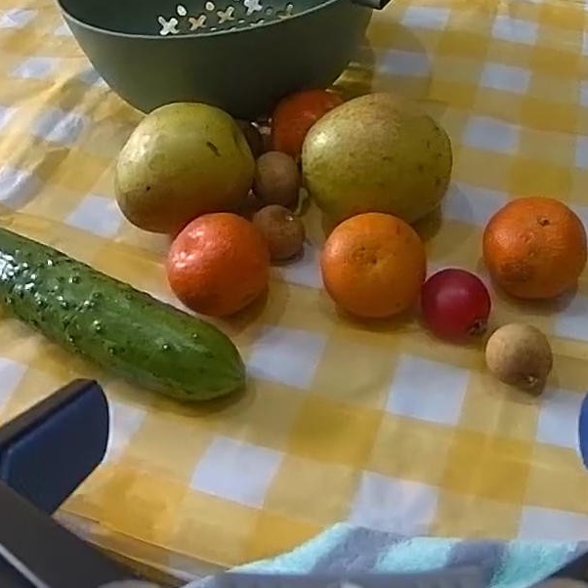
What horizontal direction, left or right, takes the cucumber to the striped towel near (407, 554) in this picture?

Right

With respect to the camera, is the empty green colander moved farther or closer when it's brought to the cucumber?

Closer

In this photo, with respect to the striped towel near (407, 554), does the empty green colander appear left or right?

Left

